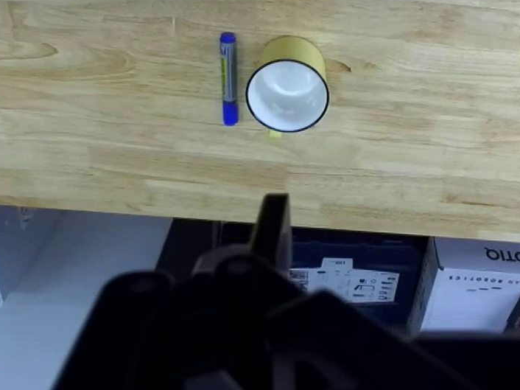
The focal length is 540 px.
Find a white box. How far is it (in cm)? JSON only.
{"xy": [479, 273], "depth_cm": 112.4}
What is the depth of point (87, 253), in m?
1.39
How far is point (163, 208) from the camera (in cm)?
82.8
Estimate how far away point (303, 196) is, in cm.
81.8
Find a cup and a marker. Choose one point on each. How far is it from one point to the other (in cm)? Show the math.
Cup: at (286, 87), depth ≈ 65.7 cm
Marker: at (227, 39), depth ≈ 65.8 cm
Offset across the image ≈ 9.3 cm
Depth offset = 65.8 − 65.7 = 0.1 cm
Total distance = √(offset across the image² + depth offset²) = √(9.3² + 0.1²) = 9.3 cm
